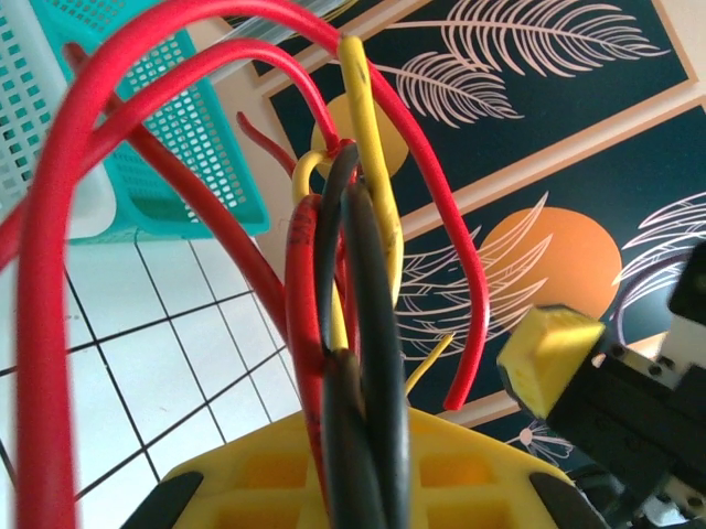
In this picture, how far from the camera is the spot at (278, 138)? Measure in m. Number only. 0.811
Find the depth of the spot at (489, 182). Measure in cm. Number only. 73.6
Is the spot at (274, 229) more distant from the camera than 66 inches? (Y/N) N
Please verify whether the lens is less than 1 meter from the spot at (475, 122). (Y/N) Y
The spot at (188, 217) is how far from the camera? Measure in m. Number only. 0.562
